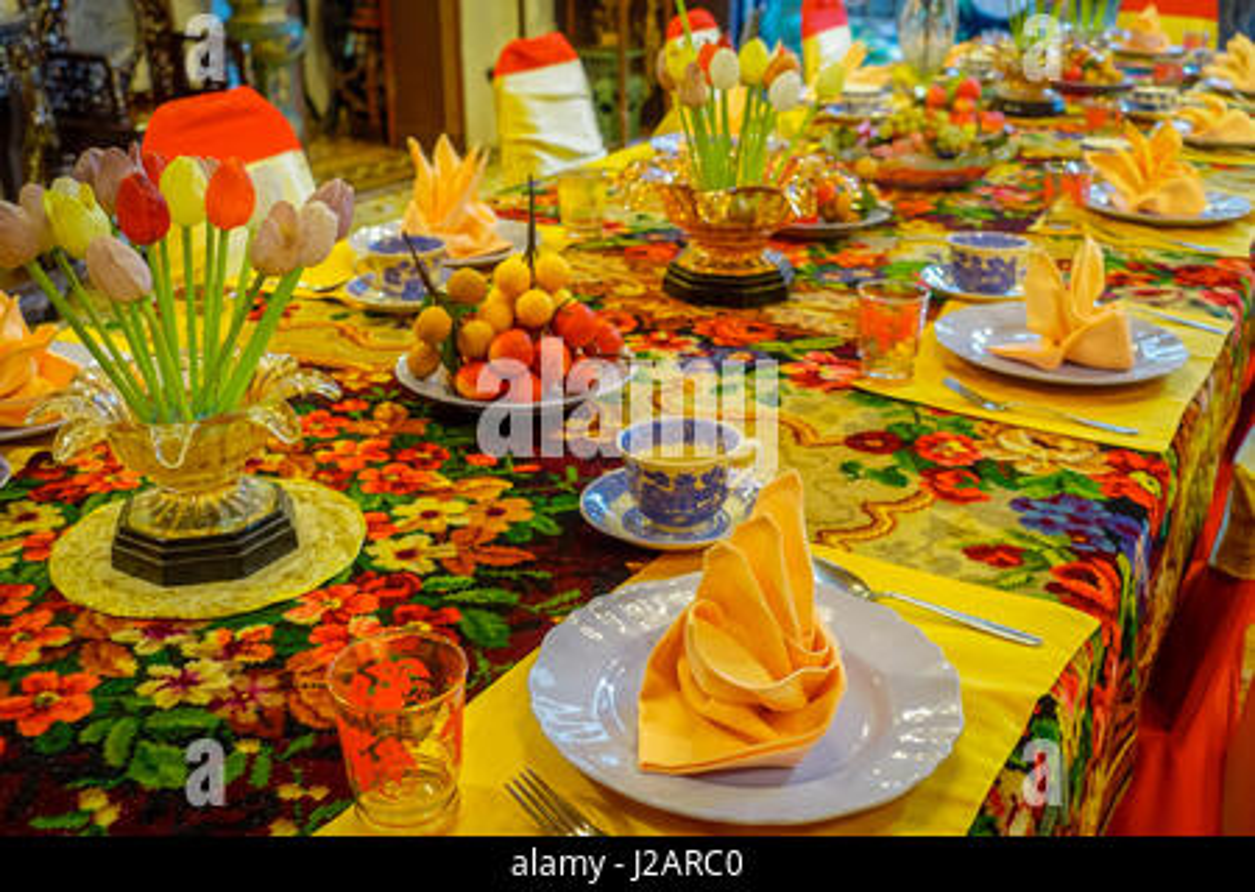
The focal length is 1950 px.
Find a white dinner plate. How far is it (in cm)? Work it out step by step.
Location: (824, 781)
Edge pixels: (534, 692), (957, 731)
Span in the image = √((957 - 534)² + (731 - 692)²) = 425 px
True span ≈ 25.0 cm
Depth = focal length × true span / span in the image = 1950 × 25.0 / 425 = 114.7 cm
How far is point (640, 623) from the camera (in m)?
1.234
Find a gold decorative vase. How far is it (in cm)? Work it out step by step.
Location: (193, 478)
Edge pixels: (54, 455), (285, 494)
Span in the image = √((285 - 54)² + (494 - 455)²) = 234 px
True span ≈ 16.0 cm
Depth = focal length × true span / span in the image = 1950 × 16.0 / 234 = 133.3 cm
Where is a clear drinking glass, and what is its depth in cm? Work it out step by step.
Location: (402, 728)
Edge pixels: (397, 631), (408, 832)
Span in the image = √((408 - 397)² + (832 - 631)²) = 201 px
True span ≈ 11.2 cm
Depth = focal length × true span / span in the image = 1950 × 11.2 / 201 = 108.7 cm
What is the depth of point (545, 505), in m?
1.447
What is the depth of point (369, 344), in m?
1.829
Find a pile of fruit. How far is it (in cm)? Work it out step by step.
Location: (511, 333)
Edge pixels: (414, 333), (620, 335)
Span in the image = √((620 - 414)² + (335 - 333)²) = 206 px
True span ≈ 16.8 cm
Depth = focal length × true span / span in the image = 1950 × 16.8 / 206 = 159.0 cm
